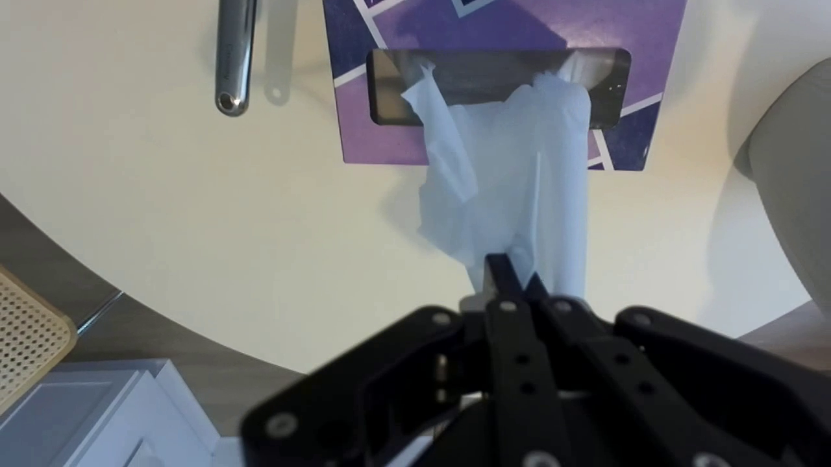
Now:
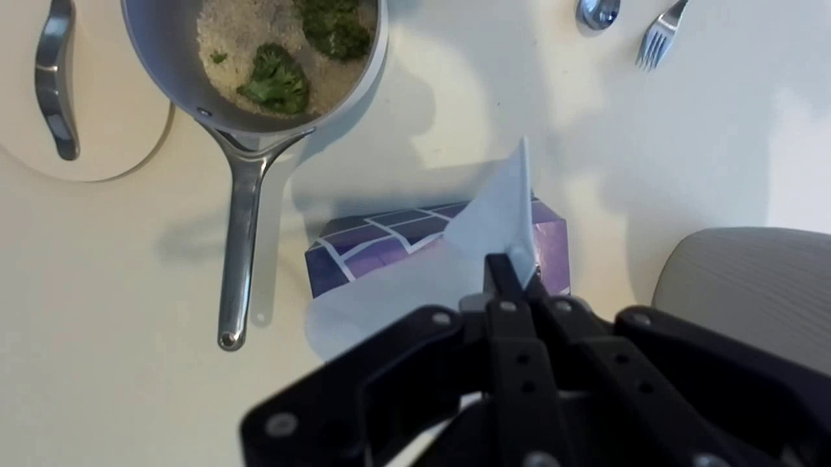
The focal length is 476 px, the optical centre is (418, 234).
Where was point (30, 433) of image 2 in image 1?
[47, 185]
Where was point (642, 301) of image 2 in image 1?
[734, 138]
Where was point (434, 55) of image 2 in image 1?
out of view
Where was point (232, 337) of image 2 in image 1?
[233, 101]
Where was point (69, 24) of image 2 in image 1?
out of view
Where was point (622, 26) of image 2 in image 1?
out of view
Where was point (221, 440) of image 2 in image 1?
[236, 221]
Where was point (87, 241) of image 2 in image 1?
out of view
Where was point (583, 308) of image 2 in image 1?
on the gripper
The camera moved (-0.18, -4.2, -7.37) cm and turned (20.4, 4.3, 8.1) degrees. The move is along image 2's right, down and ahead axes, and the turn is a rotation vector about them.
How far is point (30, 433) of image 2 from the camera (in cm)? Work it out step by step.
Match in image 1: (47, 185)
Lens distortion: small
Without the rotation = (47, 185) rotated by (-20.4, -4.3, -8.1) degrees = (-26, 423)
Parallax in x = -26 − 30 = -56 px
Pixels from centre = -26 − 418 = -444 px
Depth = (focal length × move right − pixels from centre × move ahead) ÷ parallax = (476 × (-0.18) − (-444) × (-7.37)) ÷ (-56) = (-85.68 − 3272.28) ÷ (-56) = -3357.96 ÷ (-56) = 60.0 cm
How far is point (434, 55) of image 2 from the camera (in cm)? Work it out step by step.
Match in image 1: out of view, so can't triangulate
Depth ≈ 48.4 cm
